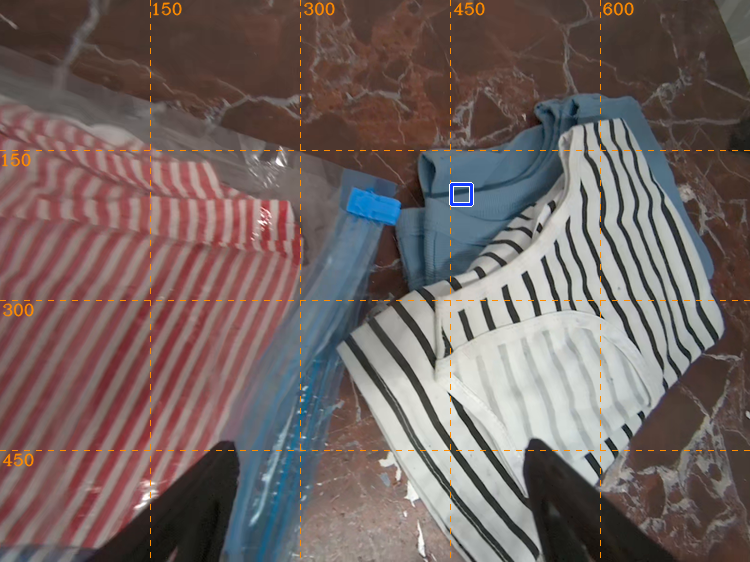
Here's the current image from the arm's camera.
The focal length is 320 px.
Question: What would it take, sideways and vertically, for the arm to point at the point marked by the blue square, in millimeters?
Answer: right 60 millimetres; up 37 millimetres

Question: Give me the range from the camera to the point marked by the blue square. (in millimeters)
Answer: 225 millimetres

